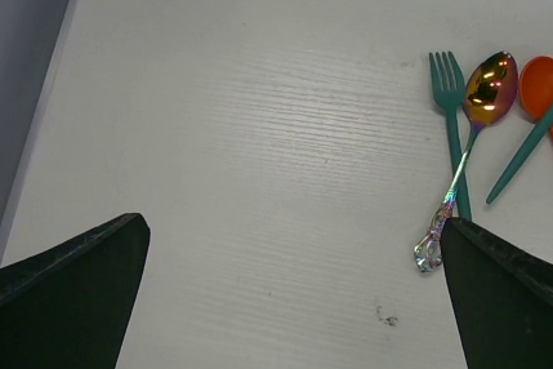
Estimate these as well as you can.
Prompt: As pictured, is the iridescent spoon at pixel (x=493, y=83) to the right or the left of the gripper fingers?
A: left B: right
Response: B

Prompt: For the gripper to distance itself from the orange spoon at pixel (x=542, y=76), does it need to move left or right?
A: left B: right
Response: A

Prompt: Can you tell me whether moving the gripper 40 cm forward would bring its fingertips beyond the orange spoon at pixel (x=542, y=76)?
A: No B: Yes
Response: B

